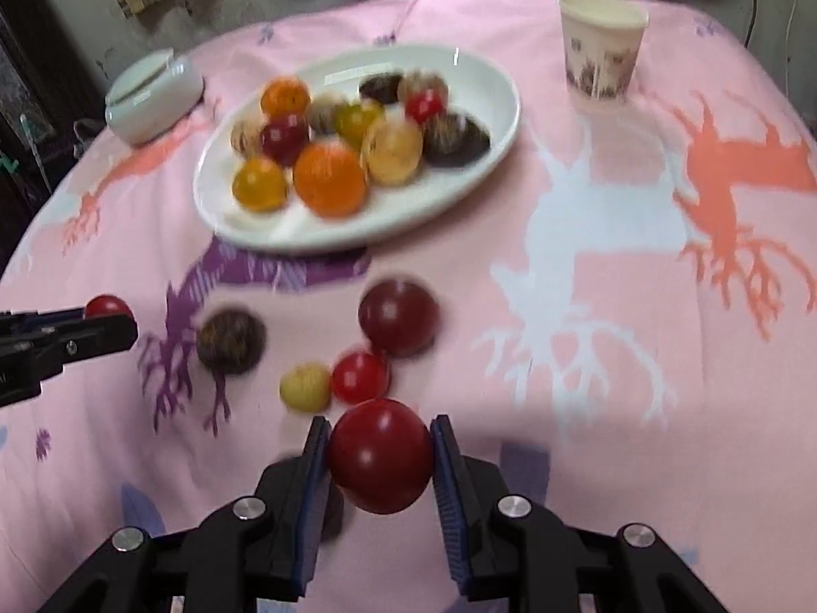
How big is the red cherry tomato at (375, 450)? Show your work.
Actual size: about 3.1 cm
Opposite edges: (341, 416), (420, 495)
Size in the image = sqrt((420 - 341)^2 + (495 - 416)^2) = 112 px
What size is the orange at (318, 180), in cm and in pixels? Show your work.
Actual size: about 4.5 cm
Opposite edges: (293, 184), (365, 175)
Size in the image = sqrt((365 - 293)^2 + (184 - 175)^2) = 73 px
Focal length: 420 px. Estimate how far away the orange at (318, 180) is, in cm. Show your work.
Depth = focal length * actual size / size in the image = 420 * 4.5 / 73 = 25.9 cm
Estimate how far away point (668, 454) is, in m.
0.156
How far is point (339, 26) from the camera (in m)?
0.440
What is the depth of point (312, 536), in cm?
8.2
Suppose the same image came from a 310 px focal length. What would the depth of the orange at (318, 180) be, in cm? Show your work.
Depth = focal length * actual size / size in the image = 310 * 4.5 / 73 = 19.1 cm
